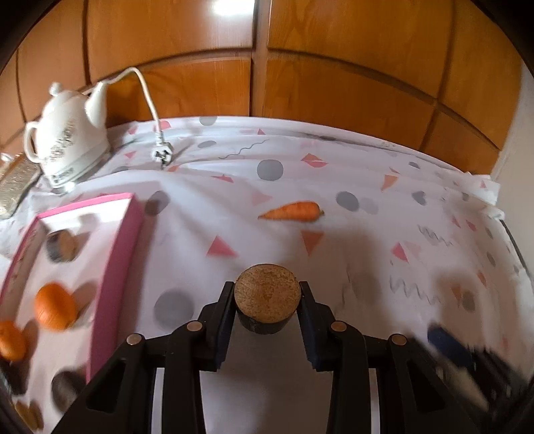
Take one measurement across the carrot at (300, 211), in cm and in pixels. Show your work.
Real size ≈ 5.4 cm
Edge pixels: (268, 211), (322, 211)
Size in pixels = 322 − 268 = 54 px
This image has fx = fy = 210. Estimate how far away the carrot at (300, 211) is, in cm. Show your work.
Distance = focal length × real size ÷ size in pixels = 210 × 5.4 ÷ 54 = 21.0 cm
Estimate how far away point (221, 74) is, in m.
0.28
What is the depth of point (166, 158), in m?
0.26
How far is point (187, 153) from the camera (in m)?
0.28
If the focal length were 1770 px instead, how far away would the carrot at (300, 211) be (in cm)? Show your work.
Distance = focal length × real size ÷ size in pixels = 1770 × 5.4 ÷ 54 = 177.0 cm
